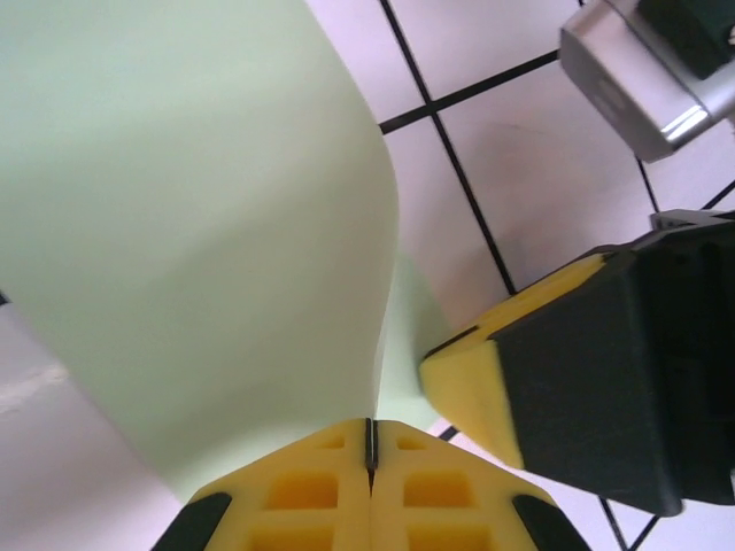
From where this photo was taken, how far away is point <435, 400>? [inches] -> 6
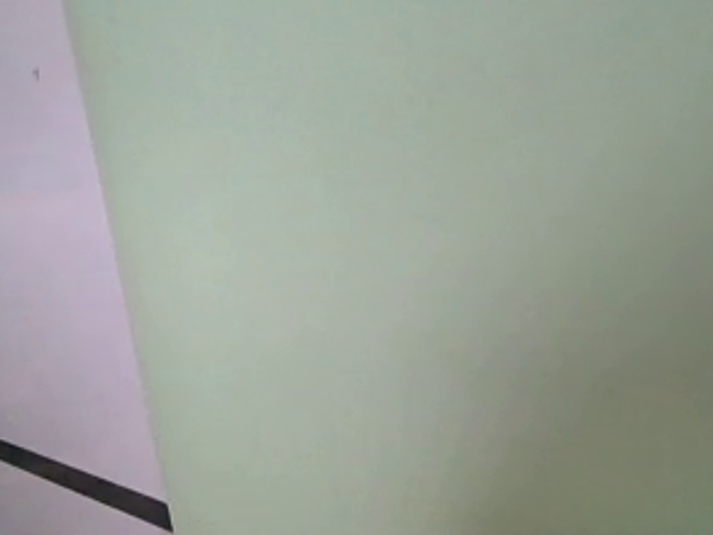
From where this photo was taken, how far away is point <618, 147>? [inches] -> 3
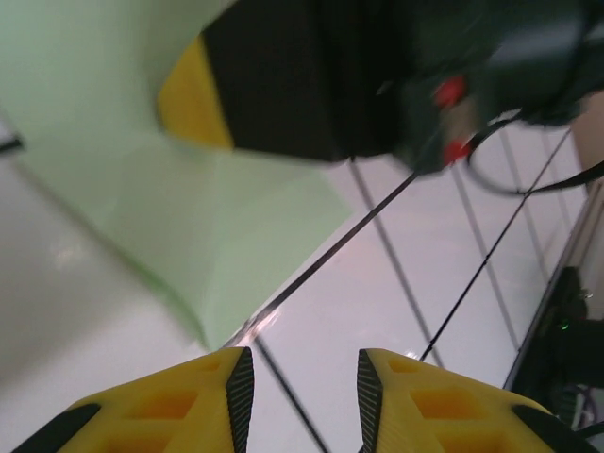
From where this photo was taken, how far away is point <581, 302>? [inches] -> 17
